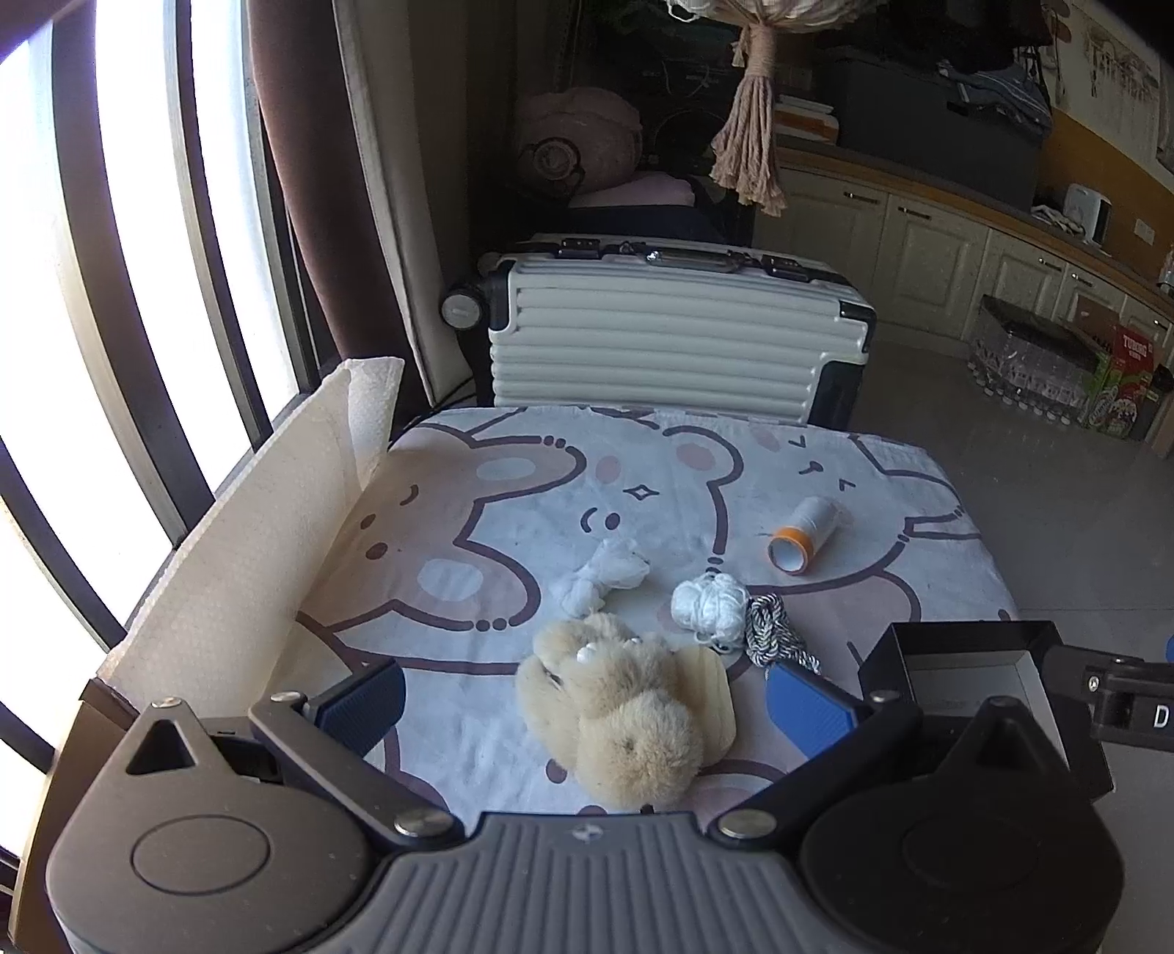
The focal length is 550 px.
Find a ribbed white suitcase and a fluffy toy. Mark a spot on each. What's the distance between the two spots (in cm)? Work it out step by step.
Ribbed white suitcase: at (593, 319), depth: about 61.3 cm
Fluffy toy: at (596, 690), depth: about 33.0 cm
Offset across the image: about 35.2 cm
Depth offset = 61.3 - 33.0 = 28.3 cm
Distance = sqrt(offset across the image^2 + depth offset^2) = sqrt(35.2^2 + 28.3^2) = 45.2 cm
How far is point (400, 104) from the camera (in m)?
0.402
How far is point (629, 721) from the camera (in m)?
0.316
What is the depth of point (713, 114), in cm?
104.5
